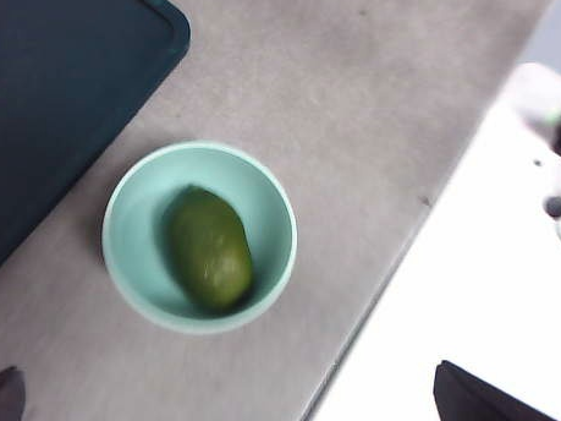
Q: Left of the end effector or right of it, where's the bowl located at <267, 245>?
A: Right
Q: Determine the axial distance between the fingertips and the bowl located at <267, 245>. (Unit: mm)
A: Around 240 mm
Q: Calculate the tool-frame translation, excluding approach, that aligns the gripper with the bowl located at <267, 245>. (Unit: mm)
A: Right by 22 mm, down by 58 mm
